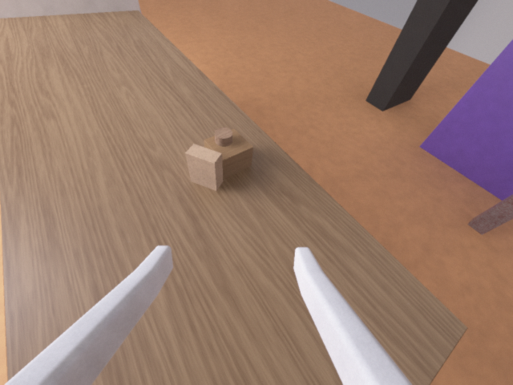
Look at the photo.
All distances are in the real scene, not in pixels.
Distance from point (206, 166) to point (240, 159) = 90 millimeters
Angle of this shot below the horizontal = 52°
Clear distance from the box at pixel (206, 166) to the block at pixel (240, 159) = 6 millimeters
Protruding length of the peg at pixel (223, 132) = 22 millimeters
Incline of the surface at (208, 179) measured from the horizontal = 90°
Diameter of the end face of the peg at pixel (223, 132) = 39 millimeters
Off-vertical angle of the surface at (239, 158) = 1°
